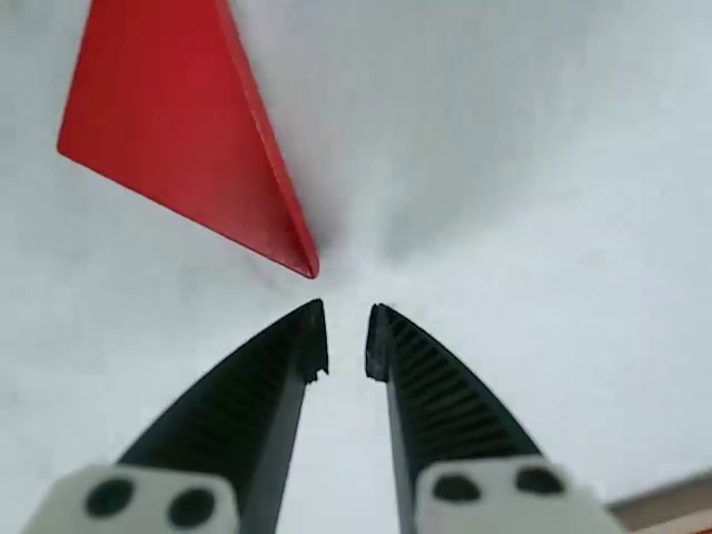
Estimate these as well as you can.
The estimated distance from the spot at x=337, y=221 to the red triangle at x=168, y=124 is 51 mm.
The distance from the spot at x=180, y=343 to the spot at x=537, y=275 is 116 mm.
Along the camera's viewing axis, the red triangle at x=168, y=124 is 125 mm out.
